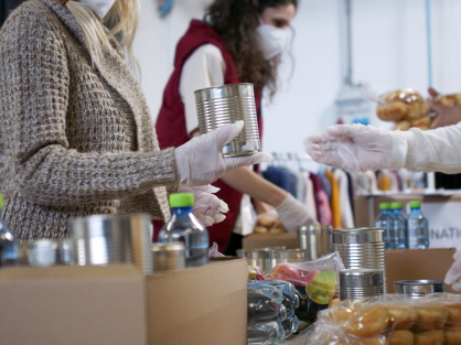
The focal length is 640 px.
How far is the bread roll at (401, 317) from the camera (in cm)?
97.8
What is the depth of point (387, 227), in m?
2.254
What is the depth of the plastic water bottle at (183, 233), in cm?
95.1
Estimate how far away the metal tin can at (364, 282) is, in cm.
118.8
